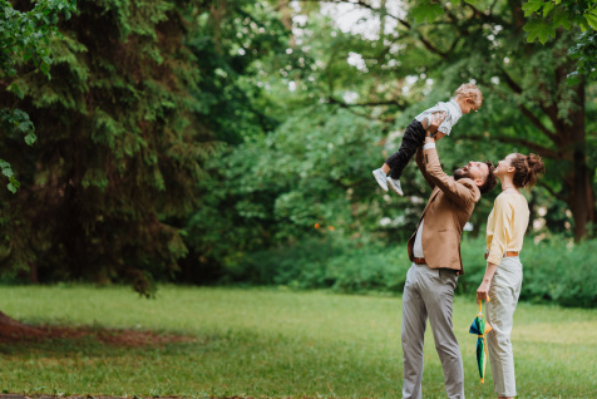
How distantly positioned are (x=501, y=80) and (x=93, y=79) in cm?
1568

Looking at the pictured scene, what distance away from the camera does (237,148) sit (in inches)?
1199

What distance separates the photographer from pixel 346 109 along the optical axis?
1157 inches

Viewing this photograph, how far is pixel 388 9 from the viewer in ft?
78.0

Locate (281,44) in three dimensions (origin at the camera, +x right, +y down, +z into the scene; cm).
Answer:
(-59, -536, 2878)

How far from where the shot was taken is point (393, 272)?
2683 cm

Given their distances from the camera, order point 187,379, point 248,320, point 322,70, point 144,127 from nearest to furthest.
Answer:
point 187,379 → point 144,127 → point 248,320 → point 322,70

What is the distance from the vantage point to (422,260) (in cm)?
644

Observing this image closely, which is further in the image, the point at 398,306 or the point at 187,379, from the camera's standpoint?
the point at 398,306

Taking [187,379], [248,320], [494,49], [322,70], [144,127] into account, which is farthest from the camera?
[322,70]

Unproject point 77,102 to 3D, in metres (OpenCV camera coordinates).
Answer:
(-2.72, -1.19, 10.24)

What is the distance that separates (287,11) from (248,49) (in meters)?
7.10

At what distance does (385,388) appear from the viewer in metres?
9.19

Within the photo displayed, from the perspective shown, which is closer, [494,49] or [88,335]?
[88,335]

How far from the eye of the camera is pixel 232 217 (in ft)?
101

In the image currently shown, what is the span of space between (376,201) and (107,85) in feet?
70.4

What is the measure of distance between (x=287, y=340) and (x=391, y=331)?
9.58 ft

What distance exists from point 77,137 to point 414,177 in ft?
53.1

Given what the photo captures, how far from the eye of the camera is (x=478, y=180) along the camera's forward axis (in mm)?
6584

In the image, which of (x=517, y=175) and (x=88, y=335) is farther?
(x=88, y=335)

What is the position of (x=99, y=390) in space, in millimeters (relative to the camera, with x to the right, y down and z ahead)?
(-1992, 1917, 8323)

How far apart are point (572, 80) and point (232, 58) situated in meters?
22.8

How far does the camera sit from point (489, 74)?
2132 cm
